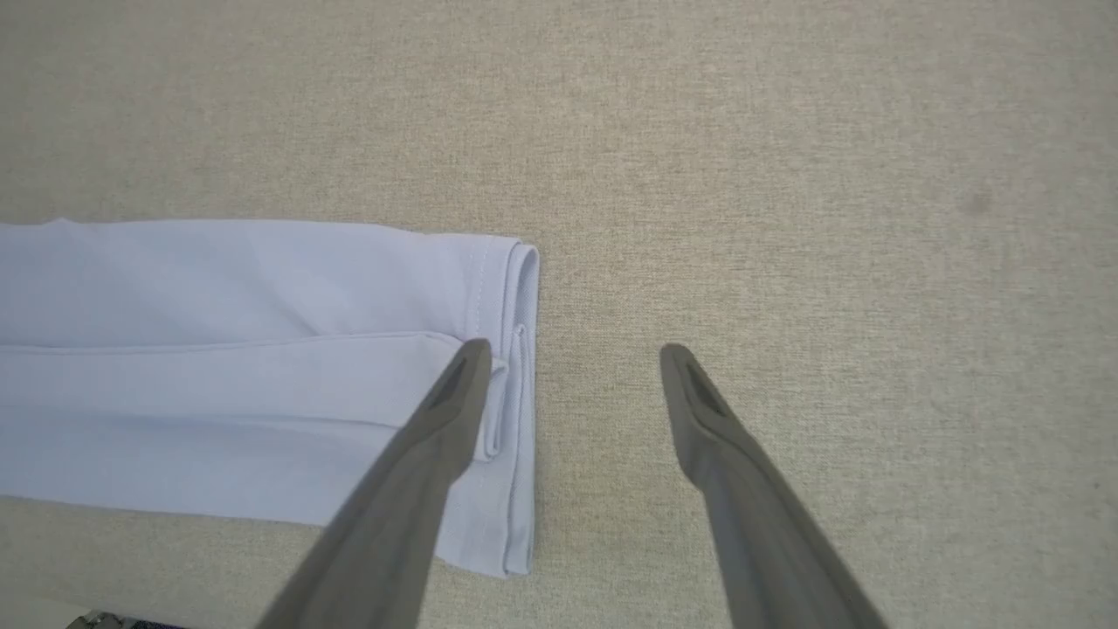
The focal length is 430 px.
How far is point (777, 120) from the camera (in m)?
0.186
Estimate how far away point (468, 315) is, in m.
0.176
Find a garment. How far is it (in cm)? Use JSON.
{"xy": [227, 348], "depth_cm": 18.7}
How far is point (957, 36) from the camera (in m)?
0.187
